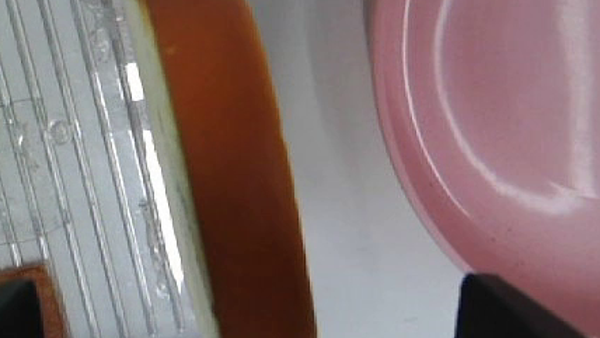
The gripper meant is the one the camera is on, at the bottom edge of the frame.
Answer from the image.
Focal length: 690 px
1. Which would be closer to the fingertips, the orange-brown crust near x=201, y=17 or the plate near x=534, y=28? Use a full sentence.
Of the two candidates, the orange-brown crust near x=201, y=17 and the plate near x=534, y=28, the one nearest the TCP is the orange-brown crust.
